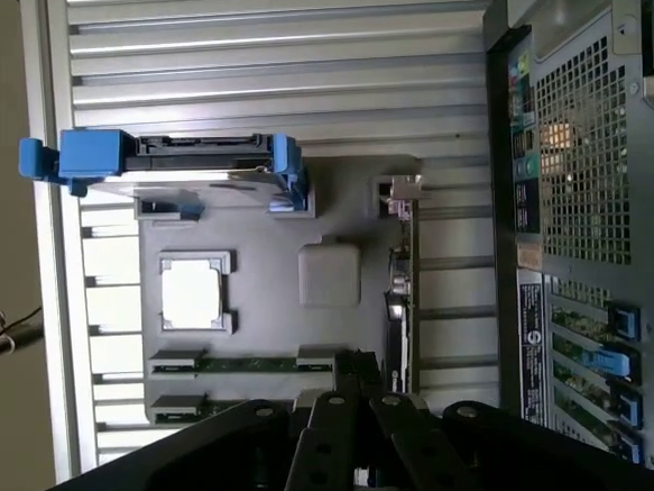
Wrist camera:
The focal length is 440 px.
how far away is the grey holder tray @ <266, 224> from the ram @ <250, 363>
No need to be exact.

106 mm

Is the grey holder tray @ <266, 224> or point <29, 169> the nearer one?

point <29, 169>

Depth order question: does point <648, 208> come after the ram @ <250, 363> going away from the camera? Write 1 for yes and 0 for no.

0

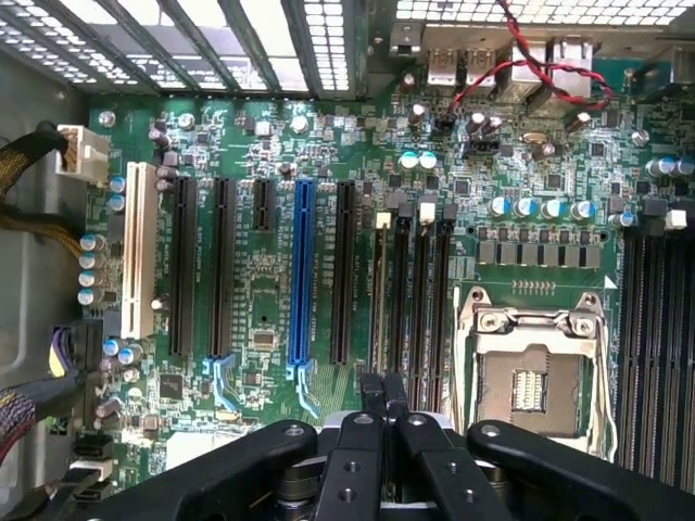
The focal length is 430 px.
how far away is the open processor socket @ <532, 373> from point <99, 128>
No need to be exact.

253 mm

